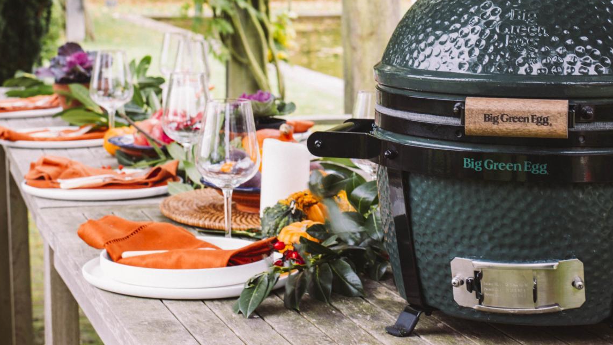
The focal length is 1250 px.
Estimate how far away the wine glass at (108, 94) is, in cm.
316.2
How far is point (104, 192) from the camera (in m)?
2.469
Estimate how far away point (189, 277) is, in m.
1.783
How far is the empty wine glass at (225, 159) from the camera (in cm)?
206.2
